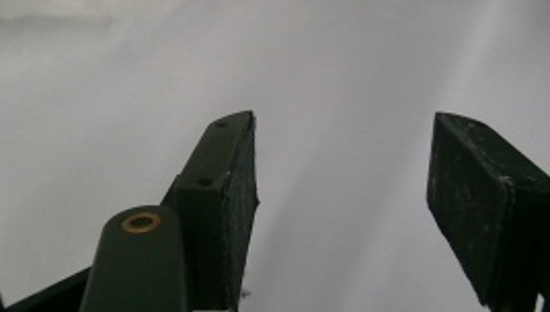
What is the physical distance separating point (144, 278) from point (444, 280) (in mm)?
149

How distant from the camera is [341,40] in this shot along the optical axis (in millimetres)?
218

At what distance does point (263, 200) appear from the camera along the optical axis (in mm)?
178

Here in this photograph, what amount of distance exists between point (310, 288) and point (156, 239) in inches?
4.28

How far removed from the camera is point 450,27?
0.776 feet

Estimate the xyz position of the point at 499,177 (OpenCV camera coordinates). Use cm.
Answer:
(3.7, 0.4, 7.2)

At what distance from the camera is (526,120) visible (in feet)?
0.728

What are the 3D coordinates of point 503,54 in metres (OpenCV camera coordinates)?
(0.127, -0.056, 0.237)

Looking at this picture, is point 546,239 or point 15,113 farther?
point 15,113

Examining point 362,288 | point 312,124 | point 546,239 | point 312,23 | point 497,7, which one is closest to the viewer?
point 546,239

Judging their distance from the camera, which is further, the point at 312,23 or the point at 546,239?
the point at 312,23

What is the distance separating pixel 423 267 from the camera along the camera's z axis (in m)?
0.179

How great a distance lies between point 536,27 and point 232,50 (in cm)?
18.2

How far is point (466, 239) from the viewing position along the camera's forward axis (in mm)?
84

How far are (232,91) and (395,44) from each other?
0.090 m

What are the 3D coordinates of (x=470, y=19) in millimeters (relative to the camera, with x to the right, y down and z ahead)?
(111, -77, 242)

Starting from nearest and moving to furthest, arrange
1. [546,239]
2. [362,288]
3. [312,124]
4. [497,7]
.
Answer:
[546,239], [362,288], [312,124], [497,7]

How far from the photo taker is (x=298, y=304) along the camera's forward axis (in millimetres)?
164

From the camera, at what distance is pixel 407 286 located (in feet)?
0.574

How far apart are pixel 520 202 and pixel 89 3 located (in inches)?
7.50

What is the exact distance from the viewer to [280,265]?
16.9cm
